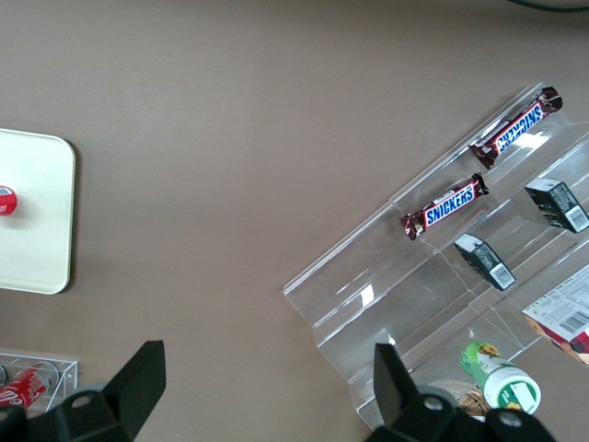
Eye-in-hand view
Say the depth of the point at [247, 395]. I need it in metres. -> 0.640 metres
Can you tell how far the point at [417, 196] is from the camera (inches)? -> 23.1 inches
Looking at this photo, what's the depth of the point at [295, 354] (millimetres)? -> 630 millimetres
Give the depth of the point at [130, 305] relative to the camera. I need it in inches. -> 24.4 inches
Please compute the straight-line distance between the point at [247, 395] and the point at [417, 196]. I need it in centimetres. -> 44.7 centimetres
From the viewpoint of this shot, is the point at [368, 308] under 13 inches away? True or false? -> false
